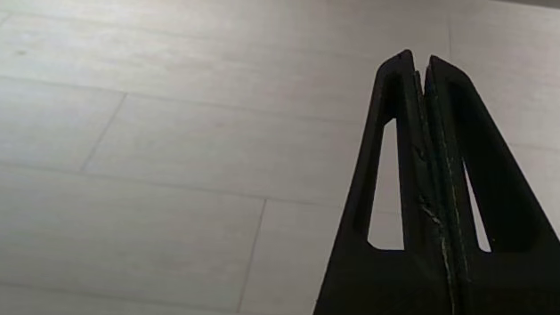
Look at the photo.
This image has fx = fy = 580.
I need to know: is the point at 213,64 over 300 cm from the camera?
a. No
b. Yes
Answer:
a
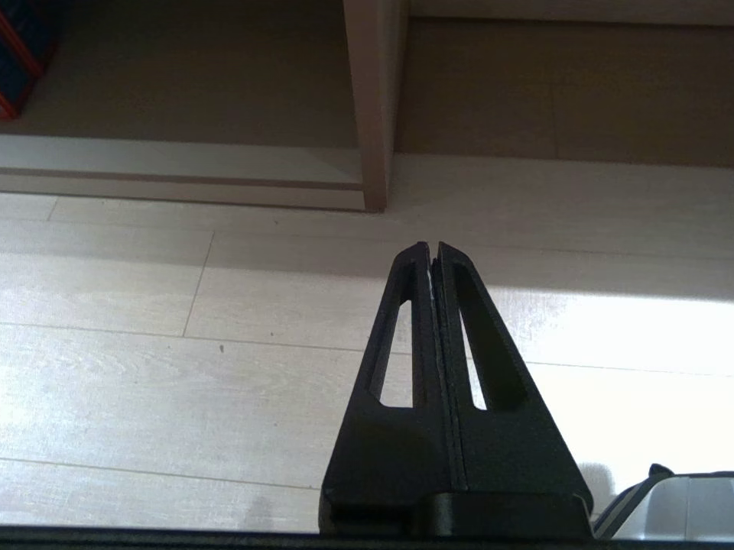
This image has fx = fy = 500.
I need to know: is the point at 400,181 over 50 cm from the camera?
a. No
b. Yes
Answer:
b
